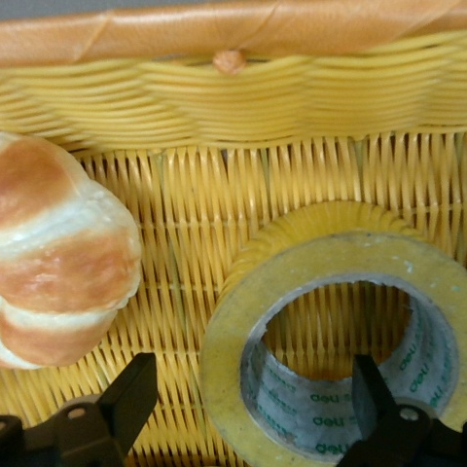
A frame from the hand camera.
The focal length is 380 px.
In this photo, with respect to the croissant at x=47, y=259, does the tape at x=353, y=332 appear left or right?
Answer: Right
To be at the croissant at x=47, y=259, must the tape at x=353, y=332 go farther from the camera or closer to it?
Answer: Closer
For reaching the croissant at x=47, y=259, does the tape at x=353, y=332 go up or down in the picture?
Answer: Up
